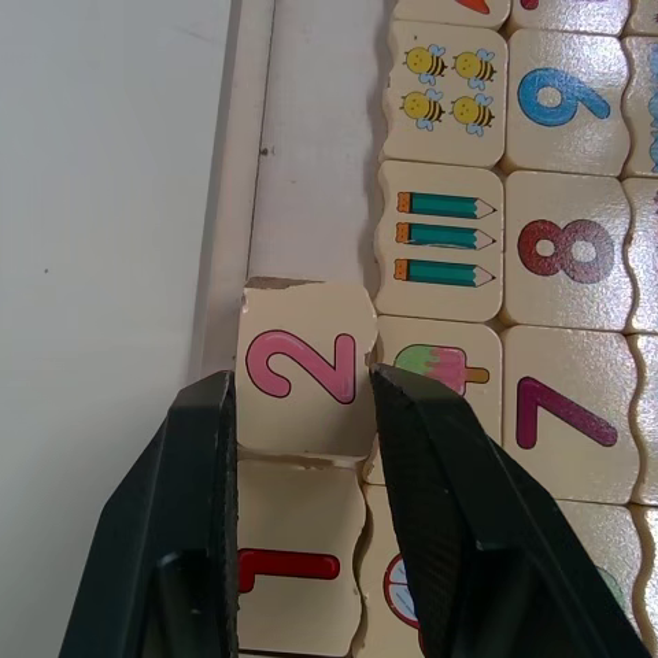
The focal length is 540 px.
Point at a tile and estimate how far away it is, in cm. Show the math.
Pixel: (565, 126)
Edges: (507, 100), (620, 105)
Size in the image = sqrt((620 - 507)^2 + (105 - 100)^2) = 113 px
Actual size ≈ 2.6 cm
Depth = focal length * actual size / size in the image = 540 * 2.6 / 113 = 12.4 cm
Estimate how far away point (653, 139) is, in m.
0.123
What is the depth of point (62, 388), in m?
0.116
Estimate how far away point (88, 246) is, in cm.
12.2
